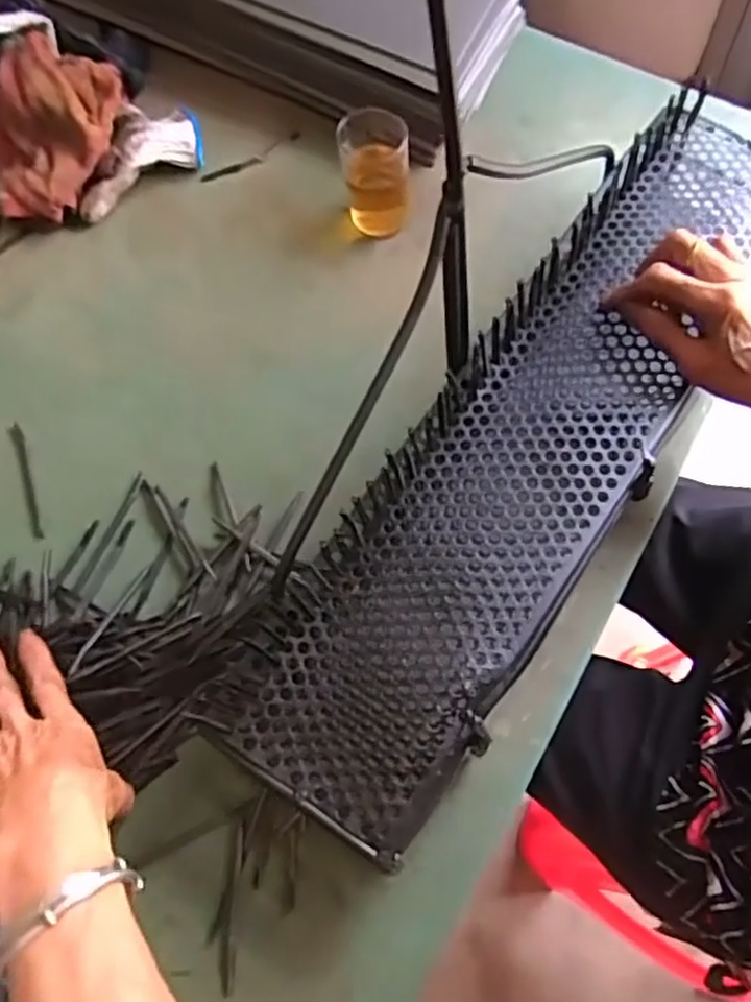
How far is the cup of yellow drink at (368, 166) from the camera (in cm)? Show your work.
Endpoints: (372, 107), (372, 239)
True span: about 11.5 cm
Span in pixels = 239 - 107 = 132 px
Focal length: about 710 px
Depth = focal length * true span / span in pixels = 710 * 11.5 / 132 = 61.9 cm
